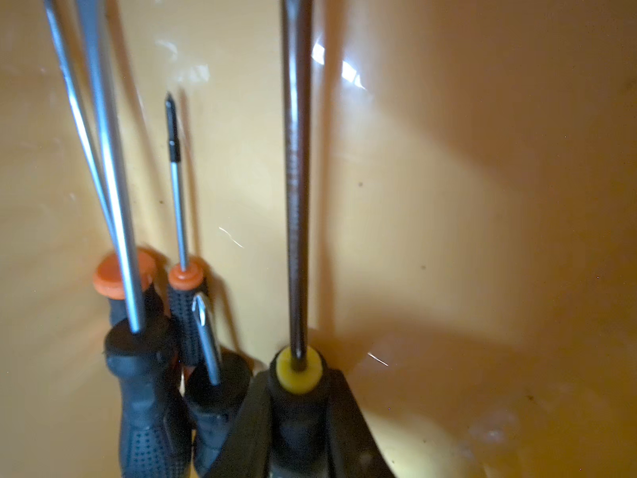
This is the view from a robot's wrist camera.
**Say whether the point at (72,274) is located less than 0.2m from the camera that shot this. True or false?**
true

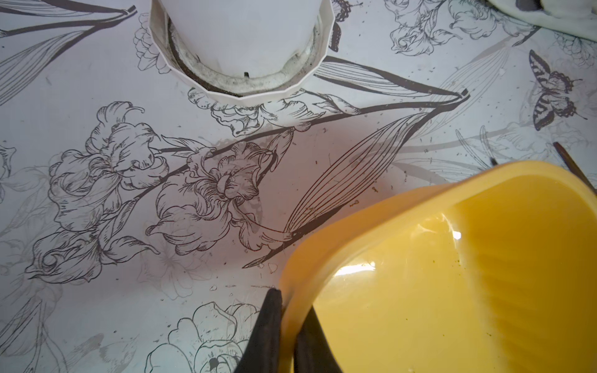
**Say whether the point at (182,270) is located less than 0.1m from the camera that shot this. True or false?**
false

